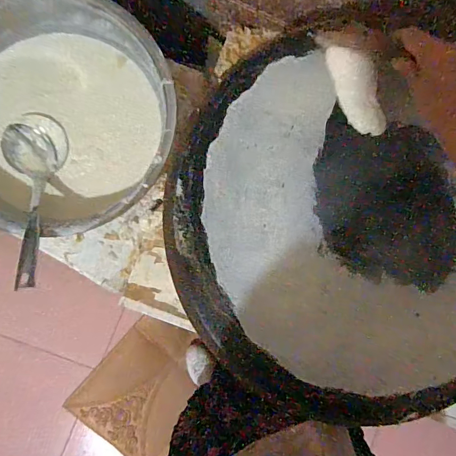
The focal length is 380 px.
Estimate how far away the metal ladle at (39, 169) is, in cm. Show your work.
Edge pixels: (19, 123), (33, 287)
Actual size ≈ 26.9 cm
Size in pixels = √((33 - 19)² + (287 - 123)²) = 165 px
Depth = focal length · actual size / size in pixels = 380 · 26.9 / 165 = 62.0 cm
